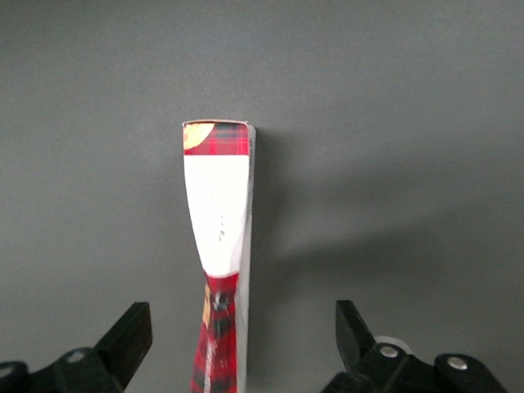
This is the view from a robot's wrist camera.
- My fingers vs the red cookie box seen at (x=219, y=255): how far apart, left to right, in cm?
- Probably 1.3 cm left.
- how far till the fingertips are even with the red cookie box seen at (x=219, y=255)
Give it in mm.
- About 23 mm, forward only.
